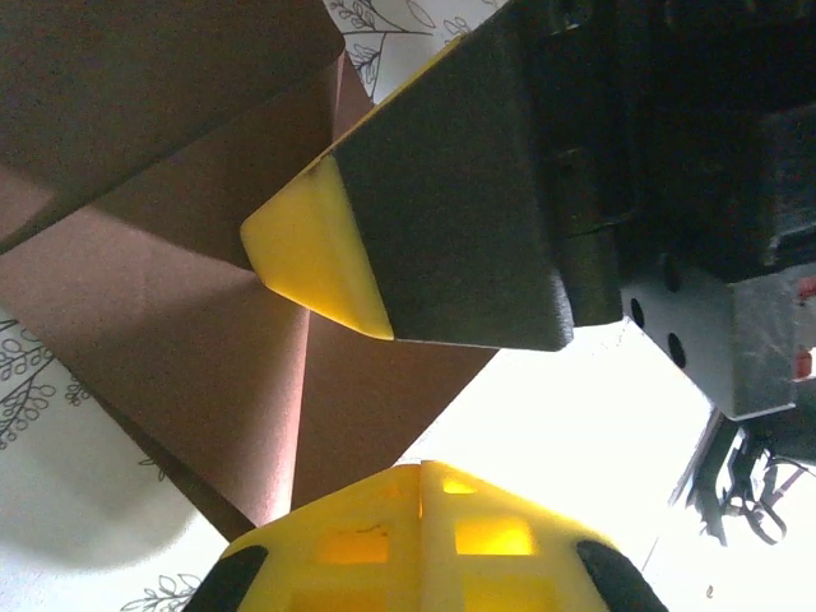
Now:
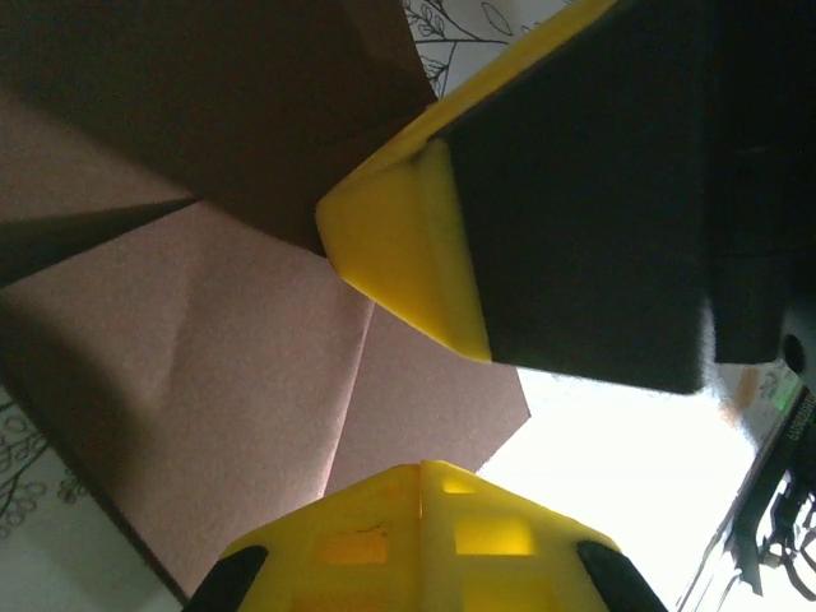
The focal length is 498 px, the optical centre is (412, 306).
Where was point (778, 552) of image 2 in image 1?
[738, 504]
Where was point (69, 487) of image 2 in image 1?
[74, 391]
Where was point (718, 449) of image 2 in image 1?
[672, 406]
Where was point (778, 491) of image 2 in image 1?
[733, 447]
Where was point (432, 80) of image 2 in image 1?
[366, 65]
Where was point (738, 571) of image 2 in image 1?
[704, 524]
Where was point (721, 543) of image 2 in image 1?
[683, 496]
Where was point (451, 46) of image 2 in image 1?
[382, 36]
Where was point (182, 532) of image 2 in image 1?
[171, 439]
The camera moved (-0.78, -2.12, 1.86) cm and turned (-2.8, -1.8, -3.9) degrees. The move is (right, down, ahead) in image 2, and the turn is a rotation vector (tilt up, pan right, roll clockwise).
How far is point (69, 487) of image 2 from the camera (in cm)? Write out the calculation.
In image 1: (74, 391)
Lens distortion: small
With the camera's turn undone = (74, 391) rotated by (2.8, 1.8, 3.9) degrees = (94, 343)
Parallax in y = 343 - 487 = -144 px
Pixels from centre = 343 - 306 = 37 px
Depth = (focal length * move down - pixels from centre * move ahead) / parallax = (498 * (-2.12) - 37 * 1.86) / (-144) = (-1055.76 - 68.82) / (-144) = -1124.58 / (-144) = 7.8 cm
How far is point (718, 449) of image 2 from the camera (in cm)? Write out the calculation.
In image 1: (672, 406)
Lens distortion: small
With the camera's turn undone = (672, 406) rotated by (2.8, 1.8, 3.9) degrees = (683, 400)
Parallax in y = 400 - 449 = -49 px
Pixels from centre = 400 - 306 = 94 px
Depth = (focal length * move down - pixels from centre * move ahead) / parallax = (498 * (-2.12) - 94 * 1.86) / (-49) = (-1055.76 - 174.84) / (-49) = -1230.6 / (-49) = 25.1 cm
